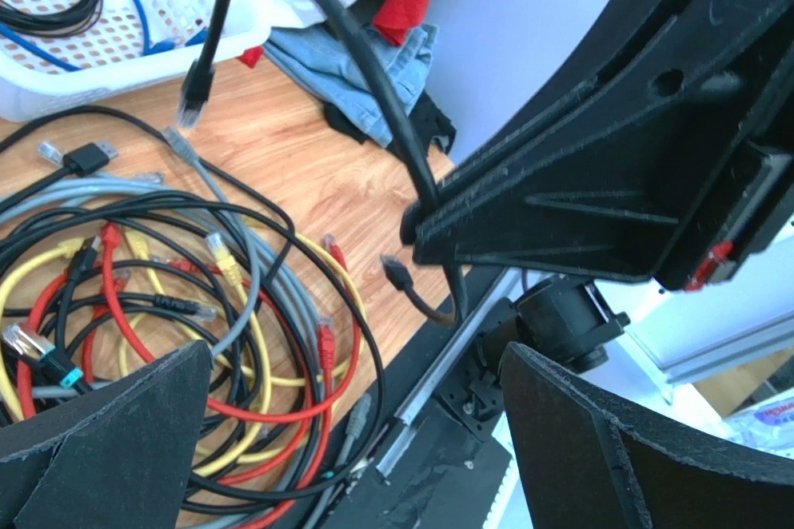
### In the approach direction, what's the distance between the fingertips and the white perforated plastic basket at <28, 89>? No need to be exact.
8 in.

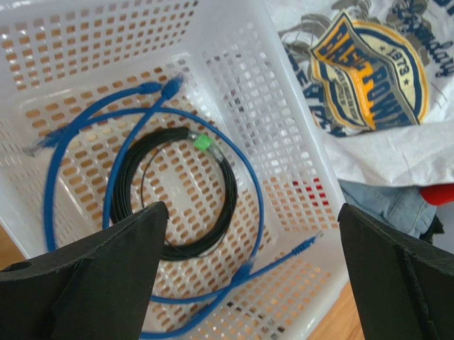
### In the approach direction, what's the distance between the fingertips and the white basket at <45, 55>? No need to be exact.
5 in.

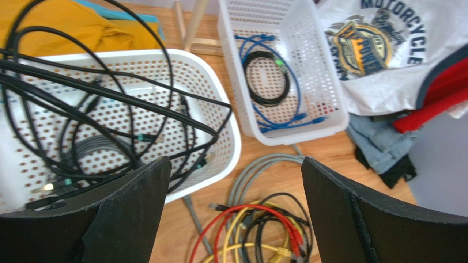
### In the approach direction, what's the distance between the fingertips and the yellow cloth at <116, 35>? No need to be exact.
13 in.

